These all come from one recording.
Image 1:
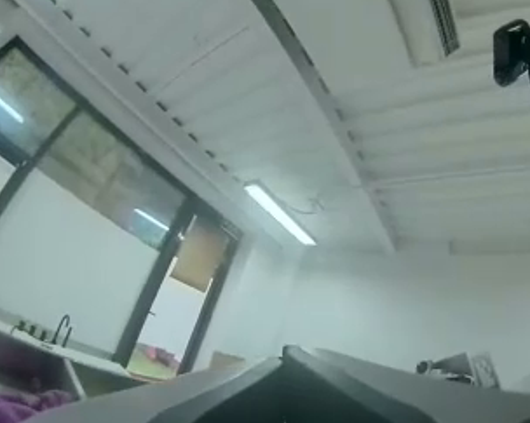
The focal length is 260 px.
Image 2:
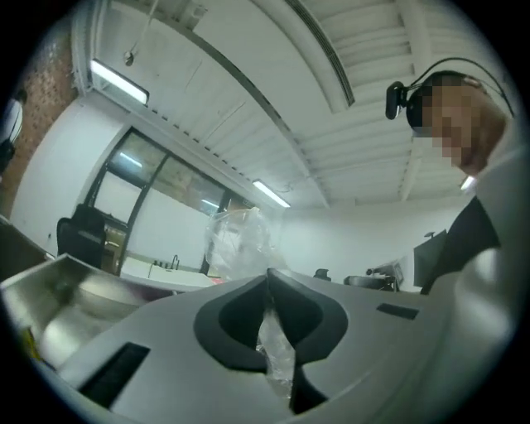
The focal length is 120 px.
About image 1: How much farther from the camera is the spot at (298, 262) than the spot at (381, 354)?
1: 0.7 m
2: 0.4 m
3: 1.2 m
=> 3: 1.2 m
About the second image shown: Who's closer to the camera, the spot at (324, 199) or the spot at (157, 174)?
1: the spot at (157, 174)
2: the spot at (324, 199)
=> 1: the spot at (157, 174)
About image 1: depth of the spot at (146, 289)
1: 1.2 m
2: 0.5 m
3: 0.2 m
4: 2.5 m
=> 4: 2.5 m
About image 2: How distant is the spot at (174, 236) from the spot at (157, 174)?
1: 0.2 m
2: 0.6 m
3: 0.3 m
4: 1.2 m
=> 4: 1.2 m
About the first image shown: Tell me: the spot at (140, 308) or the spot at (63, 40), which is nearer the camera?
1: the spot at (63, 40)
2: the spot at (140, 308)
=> 1: the spot at (63, 40)
